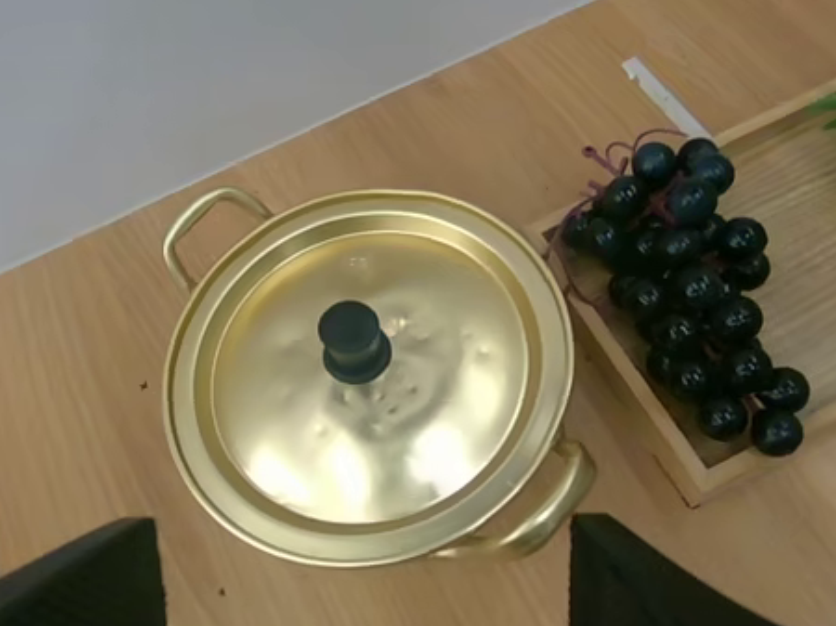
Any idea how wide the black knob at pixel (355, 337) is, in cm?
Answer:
Something like 2.4 centimeters.
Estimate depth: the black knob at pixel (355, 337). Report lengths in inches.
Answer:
Roughly 10.6 inches.
